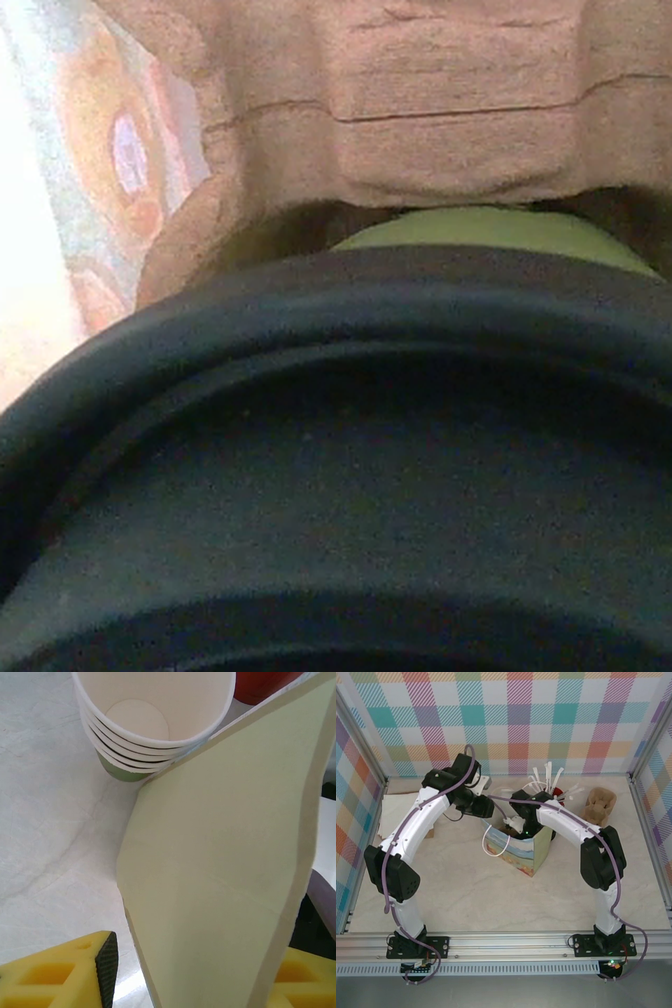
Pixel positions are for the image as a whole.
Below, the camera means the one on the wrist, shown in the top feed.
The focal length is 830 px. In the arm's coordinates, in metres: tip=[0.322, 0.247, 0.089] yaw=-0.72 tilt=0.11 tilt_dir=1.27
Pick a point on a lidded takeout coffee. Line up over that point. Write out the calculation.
Lidded takeout coffee: pixel (468, 549)
Where the gripper would land: (443, 296)
Error right in the picture ≈ 0.004 m
Error up in the picture ≈ 0.034 m (as if seen from straight overhead; perspective puts the point's pixel below the landing spot)
Picture right, in the arm's axes = (cos(yaw), sin(yaw)) = (cos(-0.72), sin(-0.72)) = (0.752, -0.659)
Picture up, in the arm's axes = (-sin(yaw), cos(yaw)) = (0.659, 0.752)
Move = error right × picture right + error up × picture up = 0.004 × (0.752, -0.659) + 0.034 × (0.659, 0.752) = (0.025, 0.023) m
Goal = tip + move = (0.322, 0.247) + (0.025, 0.023) = (0.347, 0.270) m
Length of the move = √(0.025² + 0.023²) = 0.034 m
Lined up to begin with (within 0.02 m)? 0.034 ≥ 0.02, so no
